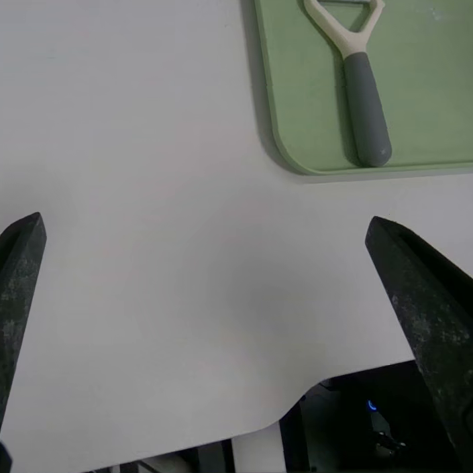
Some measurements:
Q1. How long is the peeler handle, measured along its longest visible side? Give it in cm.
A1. around 9 centimetres

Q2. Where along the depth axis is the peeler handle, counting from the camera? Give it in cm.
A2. It's about 31 centimetres away.

